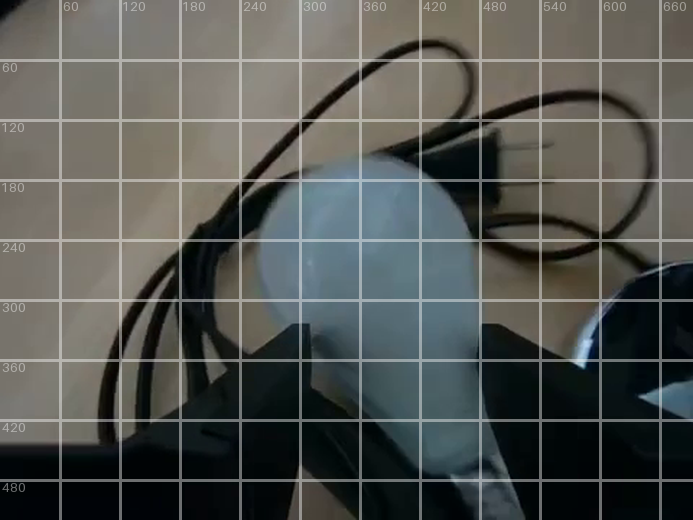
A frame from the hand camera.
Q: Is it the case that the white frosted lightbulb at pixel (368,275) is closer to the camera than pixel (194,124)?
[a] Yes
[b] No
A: a
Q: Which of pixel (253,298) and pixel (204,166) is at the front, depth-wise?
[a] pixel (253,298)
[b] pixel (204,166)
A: a
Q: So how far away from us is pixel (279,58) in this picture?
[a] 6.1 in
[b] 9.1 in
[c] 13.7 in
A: b
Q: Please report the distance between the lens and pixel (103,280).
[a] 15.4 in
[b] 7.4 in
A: b
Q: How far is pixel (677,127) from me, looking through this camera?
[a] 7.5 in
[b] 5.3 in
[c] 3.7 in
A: a
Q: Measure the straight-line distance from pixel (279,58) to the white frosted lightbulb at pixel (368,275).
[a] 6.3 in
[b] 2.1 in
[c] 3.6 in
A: a
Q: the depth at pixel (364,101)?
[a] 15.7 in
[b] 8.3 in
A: b
